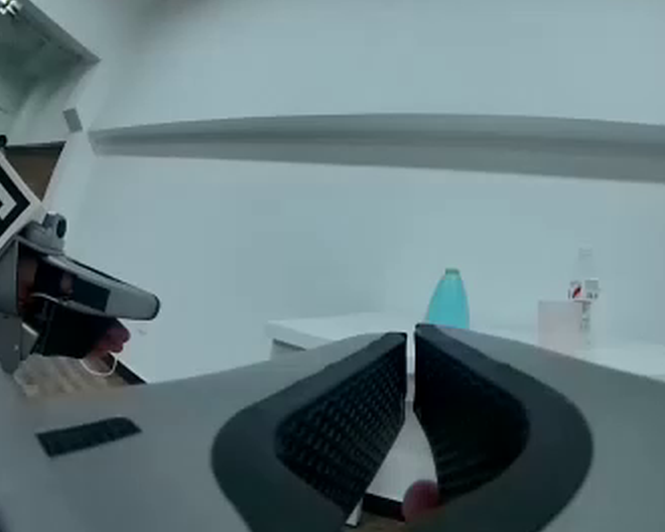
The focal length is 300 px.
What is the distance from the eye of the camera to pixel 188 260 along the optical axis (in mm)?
1640

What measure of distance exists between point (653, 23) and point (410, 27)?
1.16m

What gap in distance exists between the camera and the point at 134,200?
1993 mm

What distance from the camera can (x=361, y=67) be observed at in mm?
1146

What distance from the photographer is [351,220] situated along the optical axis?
1249mm

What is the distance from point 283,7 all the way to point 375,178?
53.31 inches

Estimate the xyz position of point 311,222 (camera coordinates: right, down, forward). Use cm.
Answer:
(-9.4, -18.3, 133.4)

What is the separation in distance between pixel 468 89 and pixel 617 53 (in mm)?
666

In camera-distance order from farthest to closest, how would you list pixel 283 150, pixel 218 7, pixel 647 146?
pixel 218 7 > pixel 283 150 > pixel 647 146

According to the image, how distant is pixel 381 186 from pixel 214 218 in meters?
0.91

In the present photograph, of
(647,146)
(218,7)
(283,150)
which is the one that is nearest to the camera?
(647,146)

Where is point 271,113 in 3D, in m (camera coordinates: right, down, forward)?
(-0.316, -0.691, 1.329)

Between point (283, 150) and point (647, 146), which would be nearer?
point (647, 146)

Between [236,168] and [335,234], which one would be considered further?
[236,168]

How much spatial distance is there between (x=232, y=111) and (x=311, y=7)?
780 mm

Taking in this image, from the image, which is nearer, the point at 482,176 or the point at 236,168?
the point at 482,176

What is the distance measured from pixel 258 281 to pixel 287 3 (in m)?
1.66

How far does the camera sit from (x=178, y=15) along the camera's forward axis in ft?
6.96

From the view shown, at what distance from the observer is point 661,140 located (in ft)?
2.11

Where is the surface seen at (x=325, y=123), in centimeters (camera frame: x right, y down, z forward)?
(-5.2, -62.4, 127.2)

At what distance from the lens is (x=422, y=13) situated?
104.9cm

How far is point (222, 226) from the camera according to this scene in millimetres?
1563

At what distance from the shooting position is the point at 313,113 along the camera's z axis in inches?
47.98
